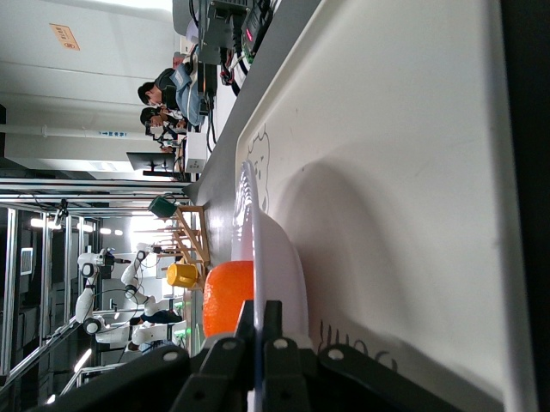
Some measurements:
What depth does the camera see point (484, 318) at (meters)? Approx. 0.091 meters.
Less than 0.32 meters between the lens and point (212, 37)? No.
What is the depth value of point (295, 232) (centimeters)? Approx. 24.4 centimeters.
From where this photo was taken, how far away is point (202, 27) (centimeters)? Approx. 51.9 centimeters.
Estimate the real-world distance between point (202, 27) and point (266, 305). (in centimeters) Approx. 50.6 centimeters.
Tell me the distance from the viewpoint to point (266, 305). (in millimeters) Approx. 149 millimeters.
